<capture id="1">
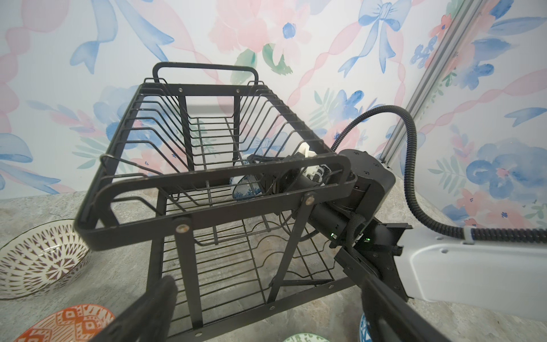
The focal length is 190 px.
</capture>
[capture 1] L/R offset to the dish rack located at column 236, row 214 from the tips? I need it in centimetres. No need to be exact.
2 cm left
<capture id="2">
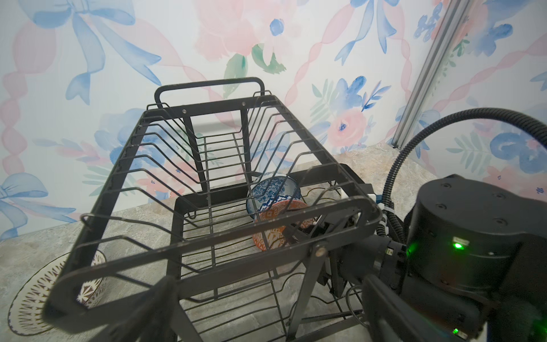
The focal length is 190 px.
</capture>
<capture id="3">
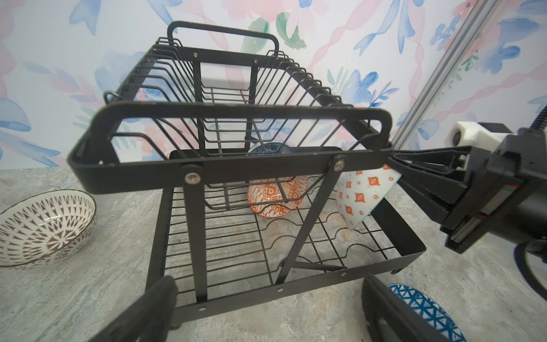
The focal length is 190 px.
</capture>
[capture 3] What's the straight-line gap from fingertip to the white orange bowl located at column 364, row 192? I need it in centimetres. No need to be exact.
17 cm
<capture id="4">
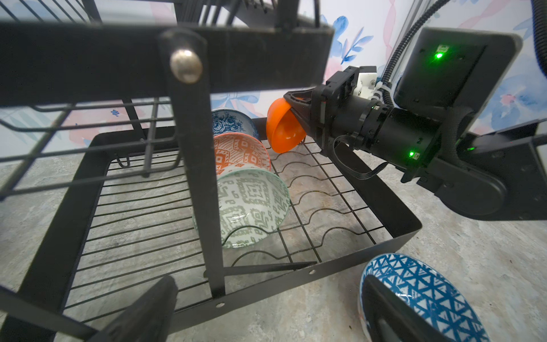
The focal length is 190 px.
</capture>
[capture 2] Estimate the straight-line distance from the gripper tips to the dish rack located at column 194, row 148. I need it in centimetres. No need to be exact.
31 cm
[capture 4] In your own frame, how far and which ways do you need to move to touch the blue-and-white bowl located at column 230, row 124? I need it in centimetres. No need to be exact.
6 cm left, then 2 cm up, then 26 cm forward
